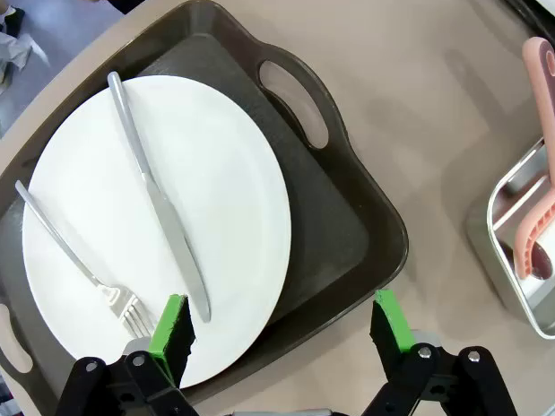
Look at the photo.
Any idea how far the spot at (x=239, y=47) is from the spot at (x=65, y=229), in cm?
=> 21.9 cm
Out of the spot at (x=109, y=30) and the spot at (x=275, y=58), which one is the farther away?
=> the spot at (x=109, y=30)
How far is the spot at (x=239, y=47) from me, looking through this camera, in cm?
=> 24.9 cm
What's the camera's distance to the spot at (x=46, y=285), in cm?
=> 24.1 cm
How far does the spot at (x=65, y=229) lie from the point of view of this shot, in cm?
=> 24.6 cm
Would you say the spot at (x=239, y=124) lies more than 14 cm from where the camera is?
=> yes
depth from camera for the spot at (x=493, y=33)
(Unit: cm)
=> 24.1 cm
